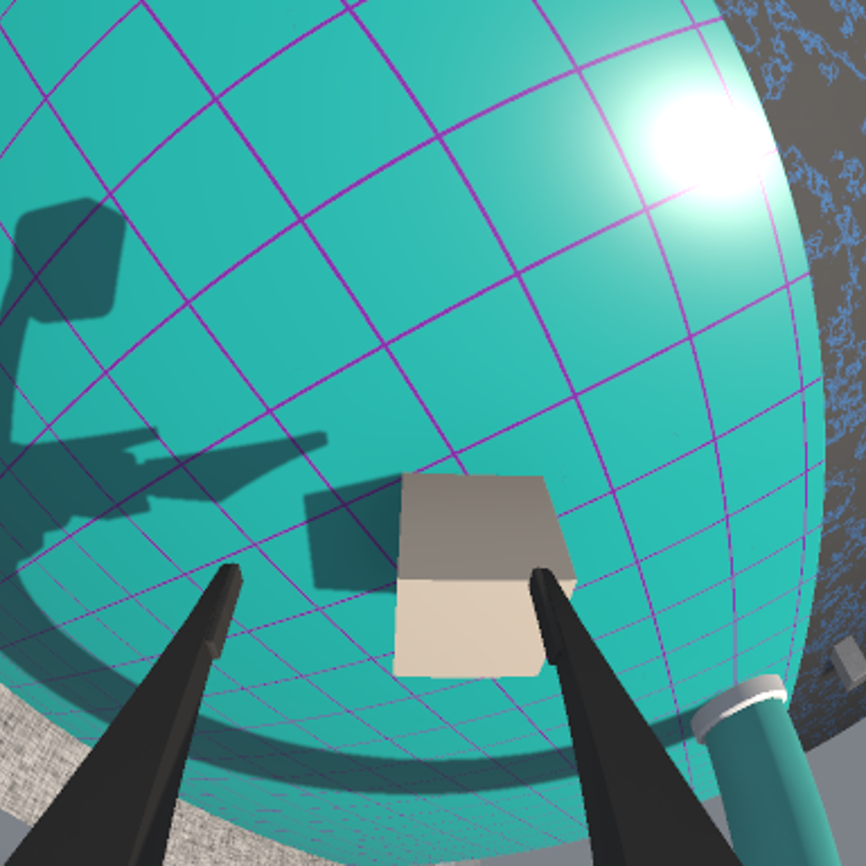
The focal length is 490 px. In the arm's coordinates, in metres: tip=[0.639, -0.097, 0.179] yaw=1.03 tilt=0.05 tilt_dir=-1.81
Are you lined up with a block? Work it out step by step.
Block: pixel (474, 573)
Going straight down, the gripper lands at: (399, 395)
Error right in the image ≈ 0.026 m
Error up in the image ≈ -0.034 m
Image right, in the arm's axes = (cos(yaw), sin(yaw)) = (cos(1.03), sin(1.03)) = (0.515, 0.857)
Image up, in the arm's axes = (-sin(yaw), cos(yaw)) = (-0.857, 0.515)
Move = error right × image right + error up × image up = 0.026 × (0.515, 0.857) + (-0.034) × (-0.857, 0.515) = (0.043, 0.005) m
New position = tip + move = (0.639, -0.097) + (0.043, 0.005) = (0.682, -0.092) m
Distance to move = √(0.043² + 0.005²) = 0.043 m
Lined up (within 0.02 m)? 0.043 ≥ 0.02, so no
